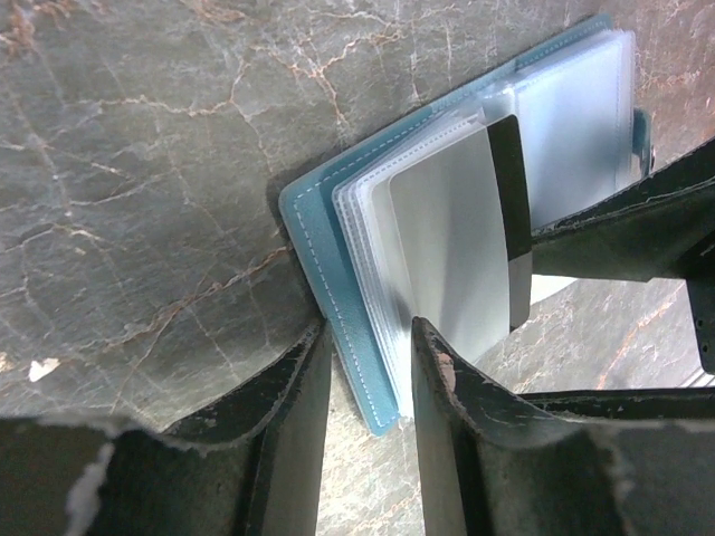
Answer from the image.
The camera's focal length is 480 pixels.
Determine whether the point at (432, 163) is positioned farther from the camera than the point at (111, 75). (Y/N)
Answer: Y
How far is the point at (7, 198) away from the point at (111, 75)?
Answer: 3 cm
What's the depth of the point at (713, 297) in this frame?
Answer: 17 cm
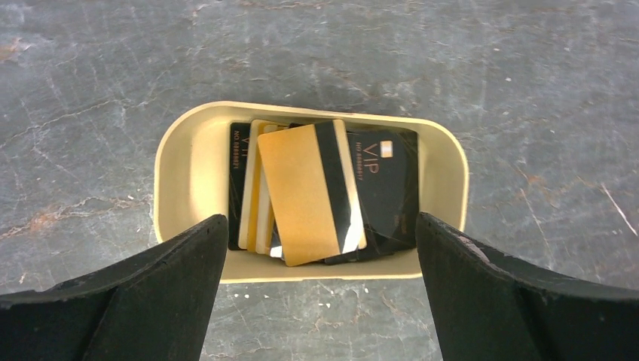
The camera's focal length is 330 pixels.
Determine whether the point at (541, 318) is positioned farther from the camera than the point at (339, 44). (Y/N)
Answer: N
How far is the point at (290, 148) away from the point at (498, 338)?
Answer: 15 cm
What's the depth of the point at (498, 338) in this frame?
Answer: 8 cm
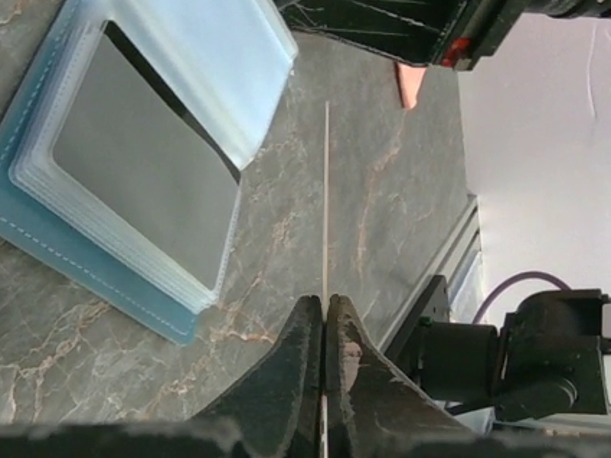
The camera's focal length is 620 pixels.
How far is the point at (585, 343) away from the point at (235, 185)?
Answer: 28 cm
What's the depth of the point at (79, 385) in this frame?
Answer: 20 cm
